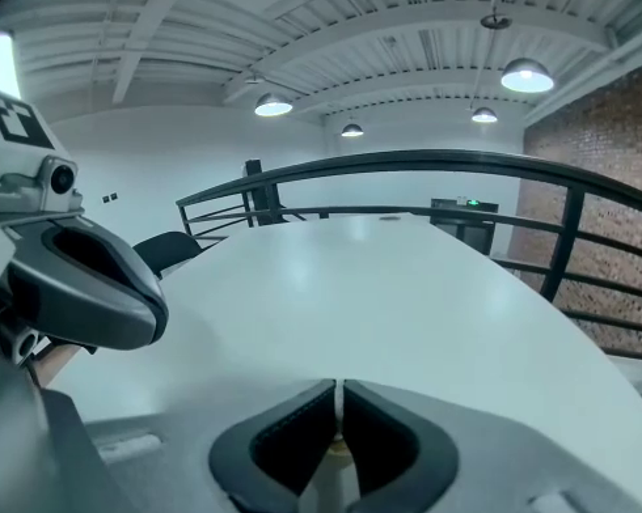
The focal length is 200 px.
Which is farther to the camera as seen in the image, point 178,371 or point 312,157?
point 312,157

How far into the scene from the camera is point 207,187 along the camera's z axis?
325.0cm

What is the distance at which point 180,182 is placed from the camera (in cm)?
286.2

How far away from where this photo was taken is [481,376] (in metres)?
0.10

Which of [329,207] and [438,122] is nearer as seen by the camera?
[329,207]

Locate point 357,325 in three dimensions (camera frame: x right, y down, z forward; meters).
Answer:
(0.033, 0.063, 0.172)

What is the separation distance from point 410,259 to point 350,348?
199mm

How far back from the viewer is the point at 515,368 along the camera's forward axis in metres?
0.09

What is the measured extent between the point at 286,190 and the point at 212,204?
5.648 ft

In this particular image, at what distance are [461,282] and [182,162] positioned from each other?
12.774ft

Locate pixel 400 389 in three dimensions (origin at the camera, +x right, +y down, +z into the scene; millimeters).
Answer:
(50, 86, 105)

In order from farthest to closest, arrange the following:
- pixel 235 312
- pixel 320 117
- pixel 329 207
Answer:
pixel 320 117, pixel 329 207, pixel 235 312

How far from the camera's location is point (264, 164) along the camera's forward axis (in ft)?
13.43

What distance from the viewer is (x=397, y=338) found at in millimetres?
149

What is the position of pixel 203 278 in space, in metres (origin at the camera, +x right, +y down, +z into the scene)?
(-0.210, 0.035, 0.331)

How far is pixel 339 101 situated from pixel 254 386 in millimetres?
5415

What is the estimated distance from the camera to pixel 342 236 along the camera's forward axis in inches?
18.02

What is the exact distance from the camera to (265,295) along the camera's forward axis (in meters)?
0.25

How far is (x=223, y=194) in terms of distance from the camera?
1401 mm

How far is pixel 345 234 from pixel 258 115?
4.55 metres

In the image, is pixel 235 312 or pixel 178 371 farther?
pixel 235 312

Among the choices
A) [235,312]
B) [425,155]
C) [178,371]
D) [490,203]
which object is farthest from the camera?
[490,203]

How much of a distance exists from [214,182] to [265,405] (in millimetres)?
3991
